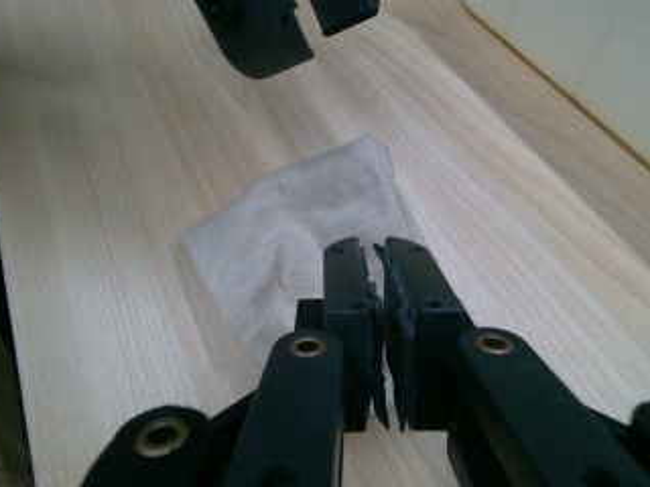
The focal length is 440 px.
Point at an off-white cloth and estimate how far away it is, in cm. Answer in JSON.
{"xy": [330, 199], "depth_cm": 19.4}
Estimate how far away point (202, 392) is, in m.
0.157
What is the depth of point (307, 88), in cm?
23.9
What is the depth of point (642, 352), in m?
0.167
